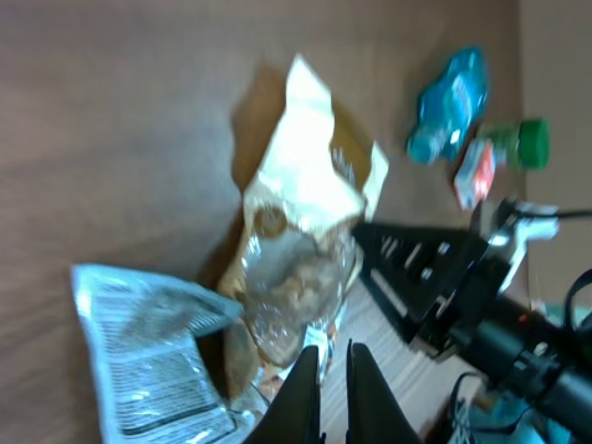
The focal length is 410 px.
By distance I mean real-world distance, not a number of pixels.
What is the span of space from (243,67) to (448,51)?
12.43 inches

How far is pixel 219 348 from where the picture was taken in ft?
0.77

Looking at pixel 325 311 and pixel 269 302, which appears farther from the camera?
pixel 325 311

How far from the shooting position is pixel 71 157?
0.631 feet

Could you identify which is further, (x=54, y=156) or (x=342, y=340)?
(x=342, y=340)

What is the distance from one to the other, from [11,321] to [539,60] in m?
0.78

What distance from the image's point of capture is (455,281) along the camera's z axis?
239 millimetres

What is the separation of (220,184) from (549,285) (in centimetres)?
77.4

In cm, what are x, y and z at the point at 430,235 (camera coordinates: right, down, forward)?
(8.9, 0.9, 25.8)

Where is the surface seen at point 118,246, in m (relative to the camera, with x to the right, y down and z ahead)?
(-0.087, 0.012, 0.209)

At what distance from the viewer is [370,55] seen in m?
0.35

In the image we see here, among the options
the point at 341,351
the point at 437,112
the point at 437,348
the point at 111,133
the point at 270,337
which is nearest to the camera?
the point at 111,133

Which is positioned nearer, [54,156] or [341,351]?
[54,156]

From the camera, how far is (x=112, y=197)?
0.21 metres

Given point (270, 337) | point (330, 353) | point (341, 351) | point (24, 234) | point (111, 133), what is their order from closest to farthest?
point (24, 234) < point (111, 133) < point (270, 337) < point (330, 353) < point (341, 351)

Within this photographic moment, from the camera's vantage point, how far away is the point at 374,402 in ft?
0.21

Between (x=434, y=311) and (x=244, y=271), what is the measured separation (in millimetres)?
125

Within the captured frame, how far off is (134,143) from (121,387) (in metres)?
0.12

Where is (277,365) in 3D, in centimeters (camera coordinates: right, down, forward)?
(-1.0, 8.7, 24.7)

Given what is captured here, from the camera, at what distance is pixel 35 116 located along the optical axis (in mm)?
182

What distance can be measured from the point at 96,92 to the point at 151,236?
0.07 m

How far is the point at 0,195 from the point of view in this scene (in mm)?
175

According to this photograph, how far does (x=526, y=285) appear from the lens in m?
0.77
